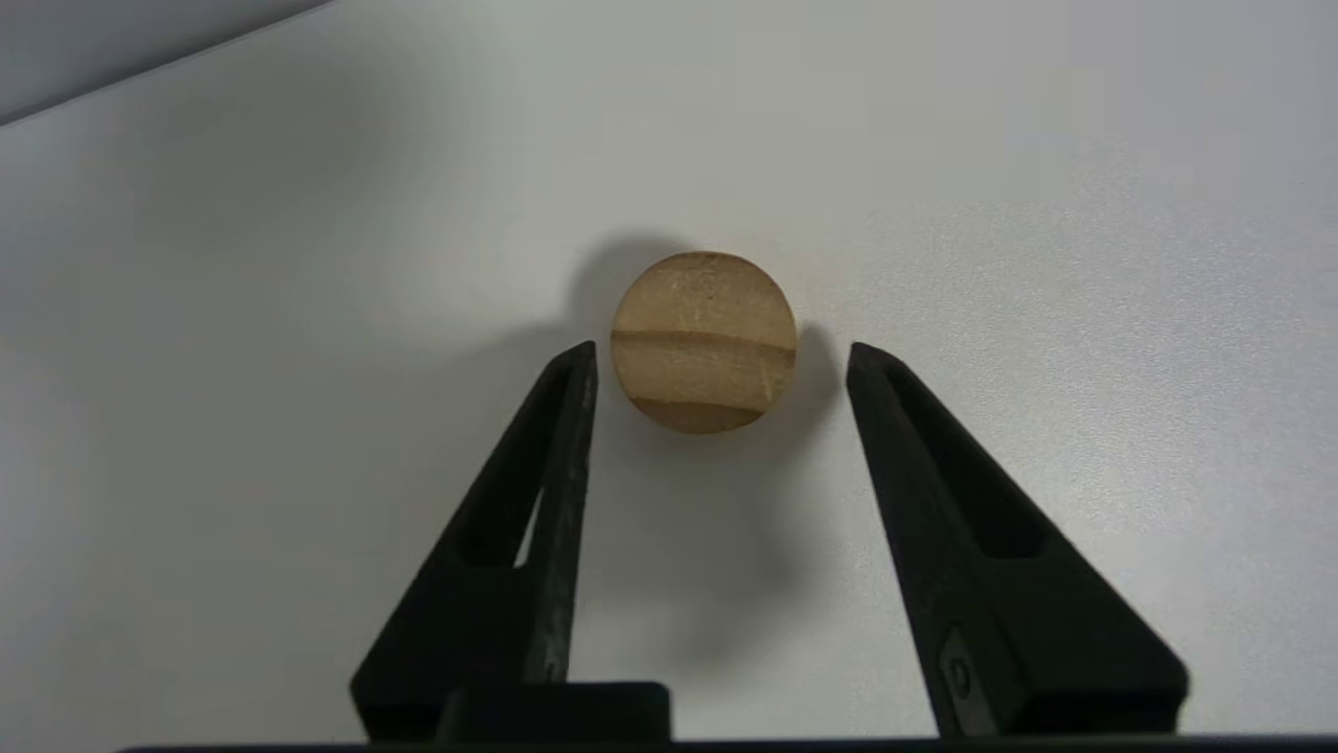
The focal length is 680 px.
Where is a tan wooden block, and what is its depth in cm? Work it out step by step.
Position in the image: (704, 339)
Edge pixels: (610, 343), (799, 343)
Size in the image = 799 − 610 = 189 px
Actual size ≈ 3.3 cm
Distance = focal length × actual size ÷ size in the image = 680 × 3.3 ÷ 189 = 11.9 cm
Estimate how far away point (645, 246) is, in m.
0.144
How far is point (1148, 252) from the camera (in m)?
0.139
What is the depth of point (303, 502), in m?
0.151
